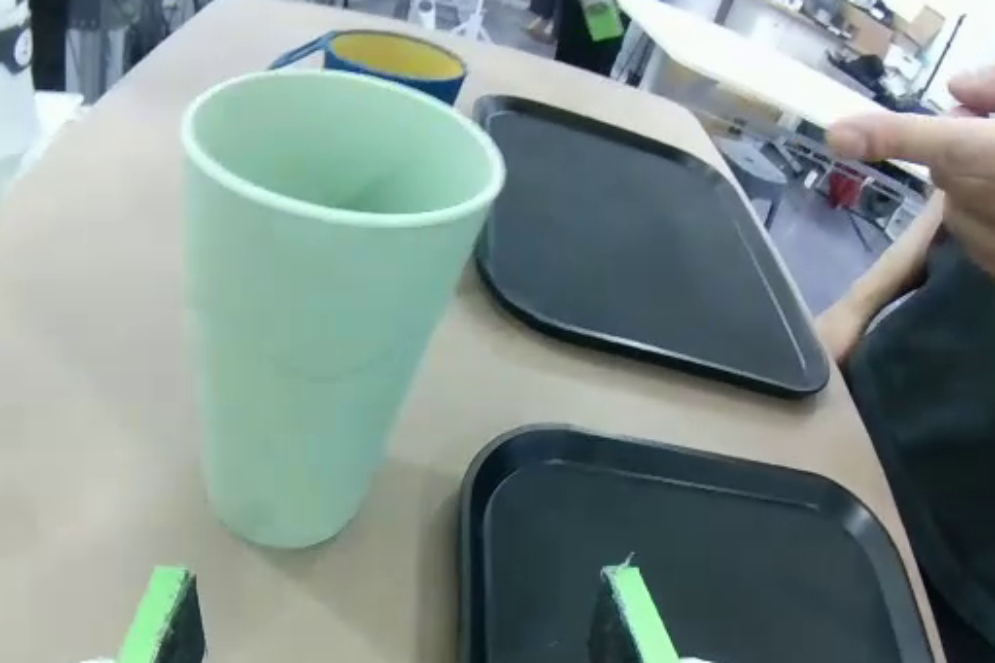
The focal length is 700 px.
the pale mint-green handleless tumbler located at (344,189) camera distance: 9.0 inches
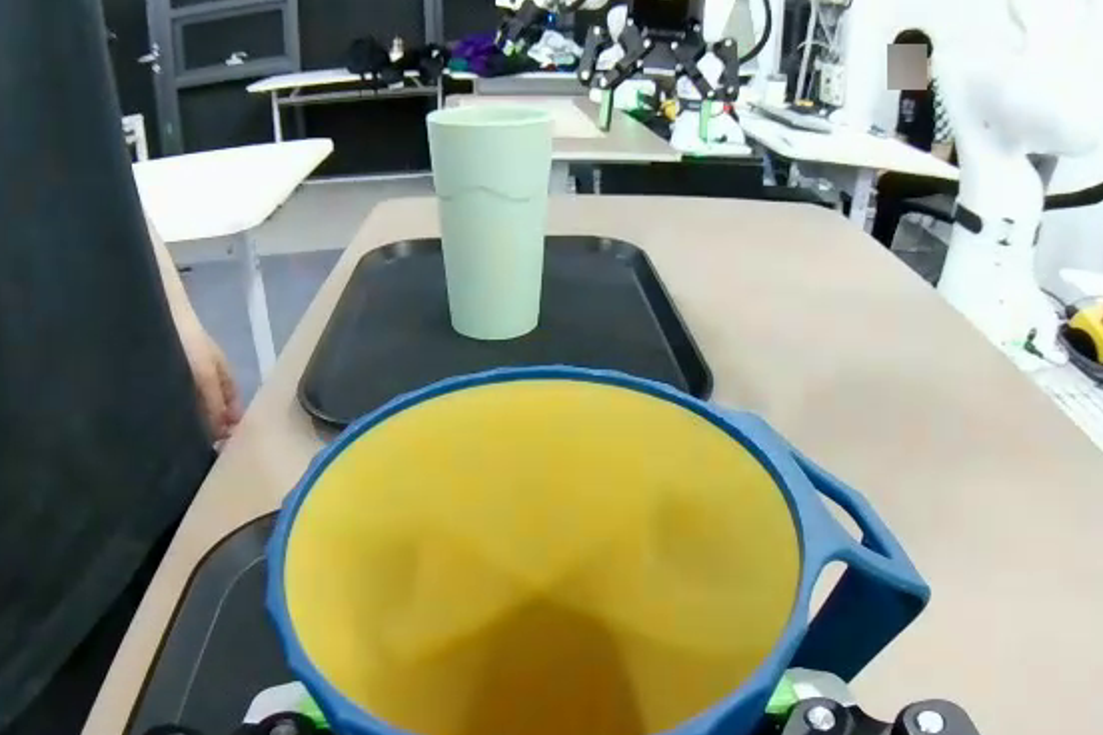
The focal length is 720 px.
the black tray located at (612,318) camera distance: 22.0 inches
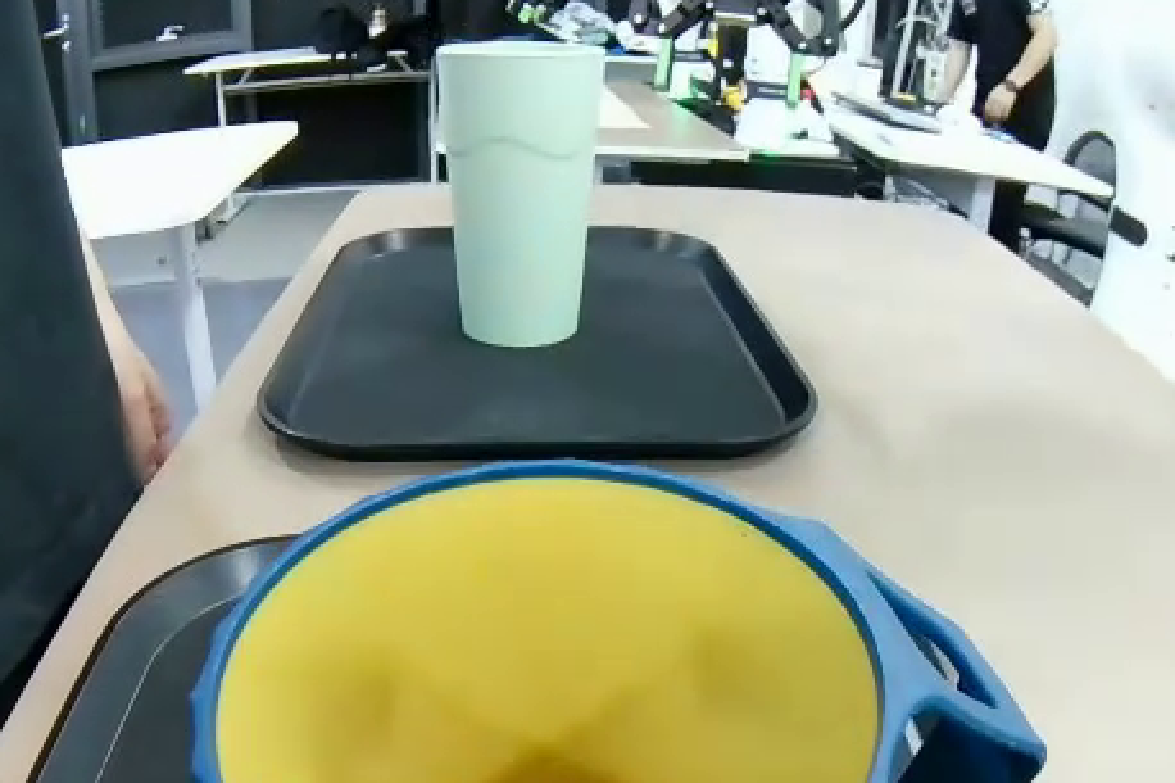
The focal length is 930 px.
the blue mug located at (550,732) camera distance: 5.7 inches
